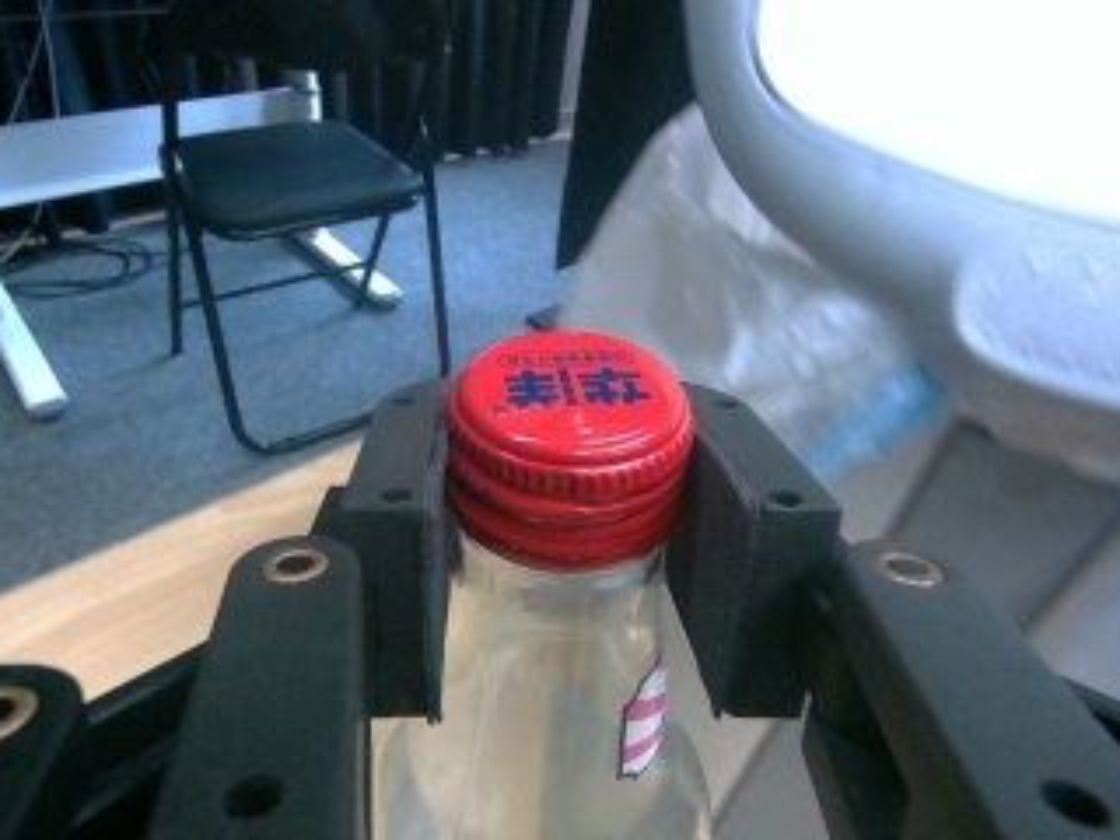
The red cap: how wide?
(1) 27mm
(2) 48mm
(1)
